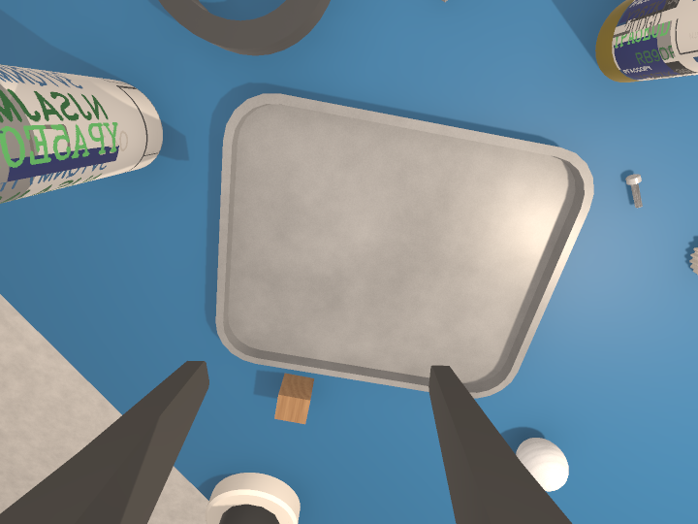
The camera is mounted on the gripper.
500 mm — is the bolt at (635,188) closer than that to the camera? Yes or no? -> Yes
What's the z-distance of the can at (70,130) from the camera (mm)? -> 156 mm
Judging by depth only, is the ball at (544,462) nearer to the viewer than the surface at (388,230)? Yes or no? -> No
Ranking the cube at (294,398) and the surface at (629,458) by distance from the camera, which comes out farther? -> The surface at (629,458)
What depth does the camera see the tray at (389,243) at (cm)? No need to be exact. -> 25 cm
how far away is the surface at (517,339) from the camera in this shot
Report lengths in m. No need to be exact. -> 0.28 m
